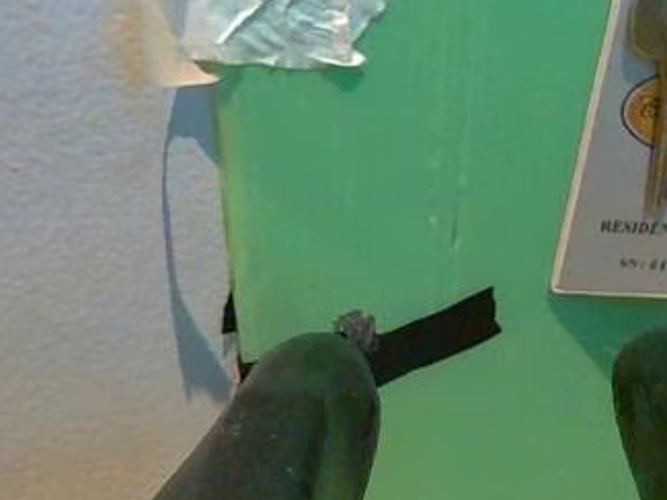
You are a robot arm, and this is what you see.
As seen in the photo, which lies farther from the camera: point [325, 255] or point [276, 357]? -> Of point [325, 255] and point [276, 357], the one sitting further away is point [325, 255].
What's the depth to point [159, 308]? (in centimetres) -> The z-distance from the camera to point [159, 308] is 16.8 cm.
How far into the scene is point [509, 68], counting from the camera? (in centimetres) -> The distance from the camera to point [509, 68] is 16.5 cm.
